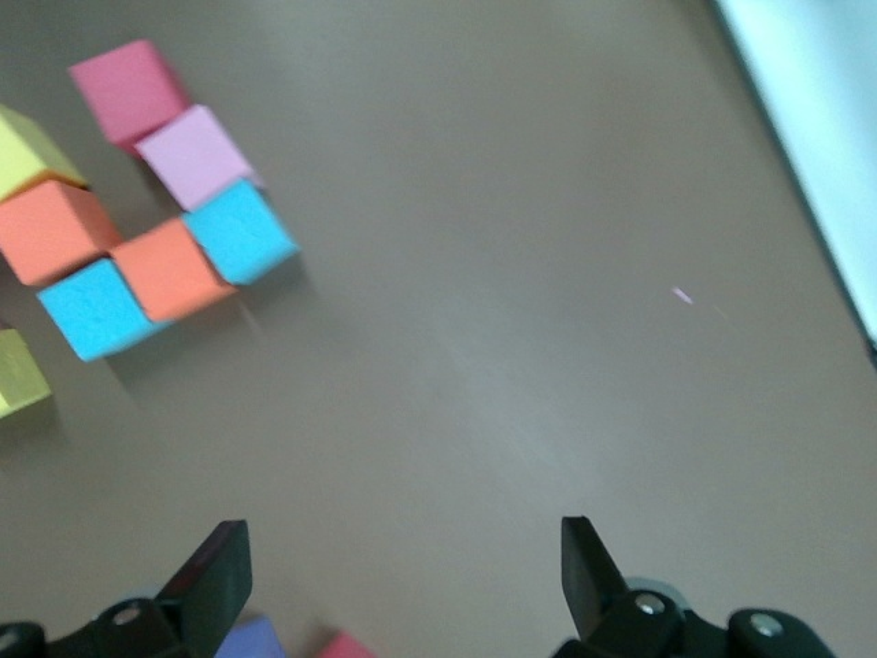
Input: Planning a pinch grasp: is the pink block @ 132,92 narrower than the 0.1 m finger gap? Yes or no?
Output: yes
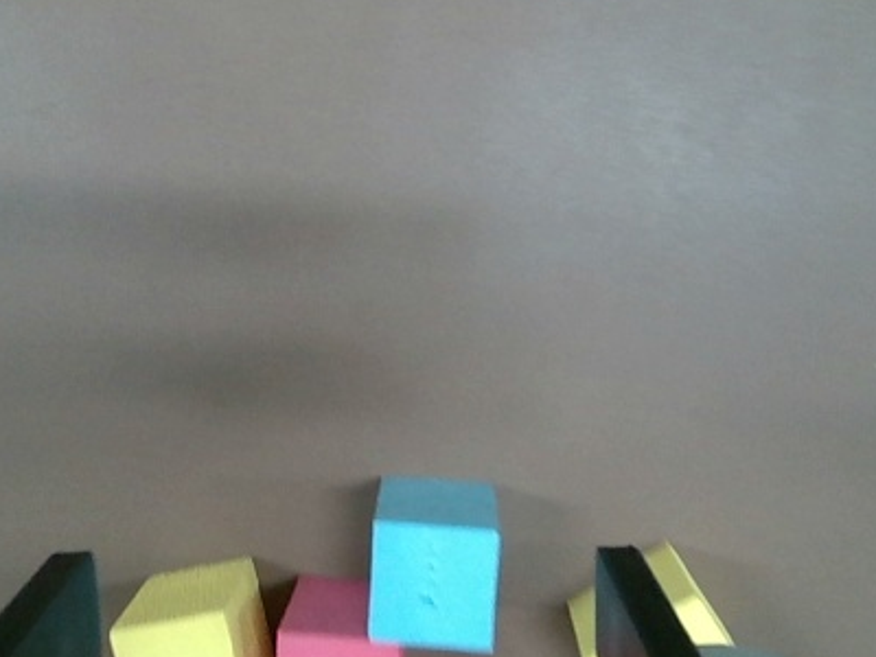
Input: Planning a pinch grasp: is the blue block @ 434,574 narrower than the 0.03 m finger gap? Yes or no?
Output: no
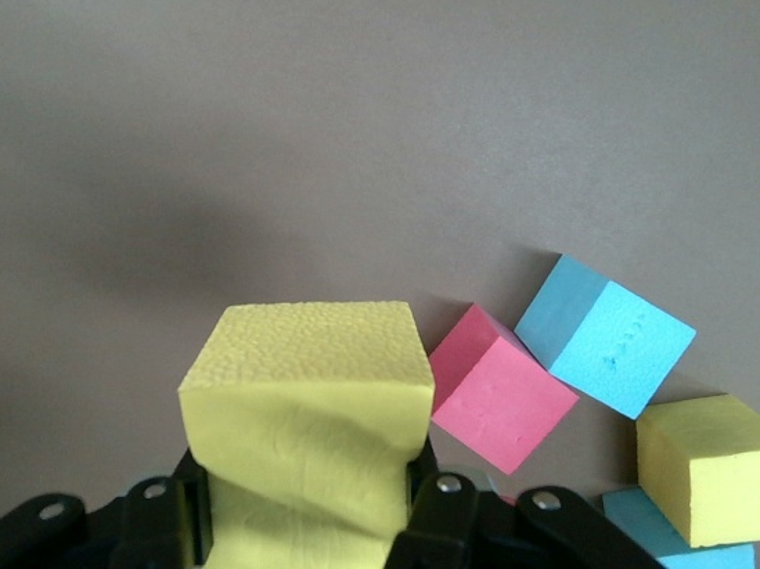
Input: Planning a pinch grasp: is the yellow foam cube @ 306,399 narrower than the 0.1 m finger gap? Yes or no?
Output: yes
